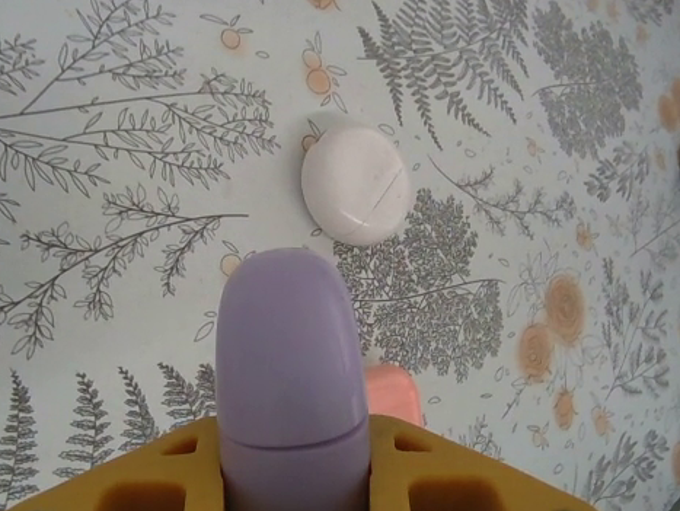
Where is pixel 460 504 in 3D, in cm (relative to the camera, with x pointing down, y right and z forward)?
(3.1, 1.5, 7.4)

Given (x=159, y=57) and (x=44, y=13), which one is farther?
(x=159, y=57)

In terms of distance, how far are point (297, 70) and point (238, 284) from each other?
0.176 meters

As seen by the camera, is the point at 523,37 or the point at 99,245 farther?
the point at 523,37

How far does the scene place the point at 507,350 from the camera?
300 mm

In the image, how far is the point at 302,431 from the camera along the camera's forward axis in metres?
0.069

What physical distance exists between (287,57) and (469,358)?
0.529 feet

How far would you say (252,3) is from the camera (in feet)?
0.736

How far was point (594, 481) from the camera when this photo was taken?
0.334 metres

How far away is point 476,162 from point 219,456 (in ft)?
0.841

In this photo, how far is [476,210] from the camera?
29.9cm

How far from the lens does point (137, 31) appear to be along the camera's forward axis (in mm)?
190

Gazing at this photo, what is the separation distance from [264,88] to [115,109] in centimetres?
6.2

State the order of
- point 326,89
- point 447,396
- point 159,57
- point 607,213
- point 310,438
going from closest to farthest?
1. point 310,438
2. point 159,57
3. point 326,89
4. point 447,396
5. point 607,213

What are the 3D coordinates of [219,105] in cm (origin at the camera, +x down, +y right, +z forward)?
(-5.6, -4.5, 20.8)

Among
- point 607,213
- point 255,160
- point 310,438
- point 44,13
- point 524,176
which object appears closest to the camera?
point 310,438

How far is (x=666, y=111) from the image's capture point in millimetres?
481

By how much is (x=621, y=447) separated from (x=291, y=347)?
350 mm

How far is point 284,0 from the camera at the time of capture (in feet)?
0.771

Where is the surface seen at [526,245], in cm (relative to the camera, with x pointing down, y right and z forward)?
(-0.6, 10.1, 32.4)

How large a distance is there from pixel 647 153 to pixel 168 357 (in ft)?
1.312

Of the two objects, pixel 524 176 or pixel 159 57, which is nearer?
pixel 159 57

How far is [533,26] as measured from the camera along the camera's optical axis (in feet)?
1.196
